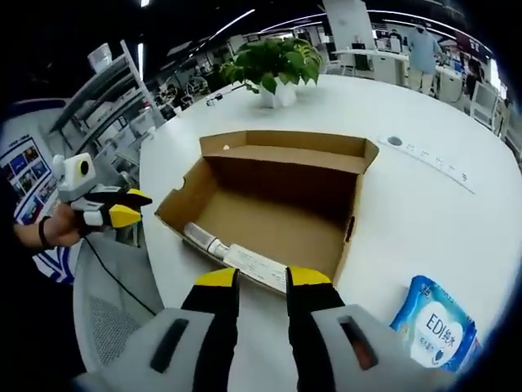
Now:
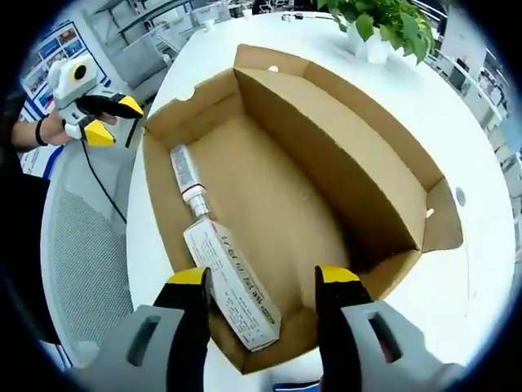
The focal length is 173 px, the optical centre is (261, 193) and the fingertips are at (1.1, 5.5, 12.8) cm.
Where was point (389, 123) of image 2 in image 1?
[317, 139]
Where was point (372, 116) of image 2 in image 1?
[307, 142]
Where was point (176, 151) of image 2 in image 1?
[188, 227]
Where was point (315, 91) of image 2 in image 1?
[260, 149]
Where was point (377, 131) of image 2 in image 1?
[314, 150]
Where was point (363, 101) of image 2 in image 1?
[297, 137]
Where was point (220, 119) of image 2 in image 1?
[208, 196]
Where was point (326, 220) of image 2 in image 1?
[308, 218]
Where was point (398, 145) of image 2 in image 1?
[330, 148]
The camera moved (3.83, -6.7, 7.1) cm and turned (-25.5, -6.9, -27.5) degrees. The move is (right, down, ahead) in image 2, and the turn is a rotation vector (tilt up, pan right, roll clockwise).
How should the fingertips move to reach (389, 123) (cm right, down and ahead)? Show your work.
Match in image 1: (317, 139)
Lens distortion: too large to triangulate
Depth ≈ 17.8 cm
Right of the camera ≈ 18.0 cm
Down from the camera ≈ -9.8 cm
Offset = (right, down, depth) - fingertips = (18.0, -9.8, 17.8) - (1.1, 5.5, 12.8) = (16.9, -15.3, 5.0) cm
Between the fingers? no
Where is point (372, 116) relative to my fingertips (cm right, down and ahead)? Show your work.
Match in image 1: (307, 142)
Lens distortion: too large to triangulate
Depth ≈ 19.7 cm
Right of the camera ≈ 16.3 cm
Down from the camera ≈ -11.4 cm
Offset = (right, down, depth) - fingertips = (16.3, -11.4, 19.7) - (1.1, 5.5, 12.8) = (15.2, -16.9, 6.9) cm
Between the fingers? no
